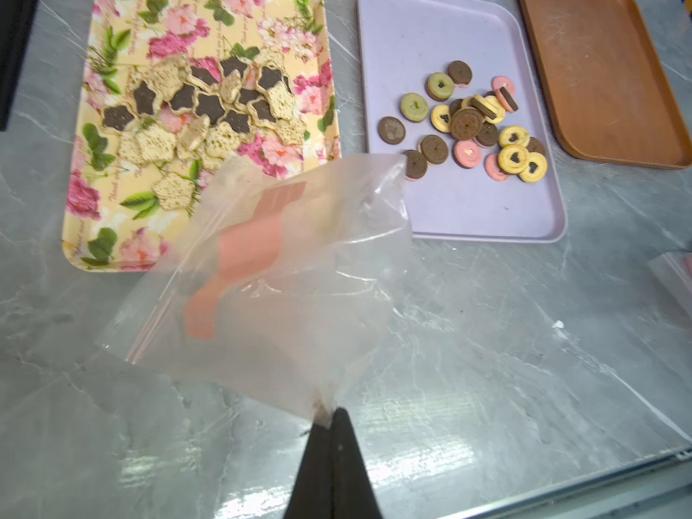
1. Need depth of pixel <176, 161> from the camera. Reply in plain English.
Maybe 10.0 in.
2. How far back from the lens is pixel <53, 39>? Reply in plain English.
About 10.0 in from the camera.
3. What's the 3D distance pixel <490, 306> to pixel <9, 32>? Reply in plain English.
About 18.3 in apart.
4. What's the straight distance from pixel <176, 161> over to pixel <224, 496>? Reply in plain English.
It comes to 9.4 in.
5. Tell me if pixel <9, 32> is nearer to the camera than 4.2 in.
nope
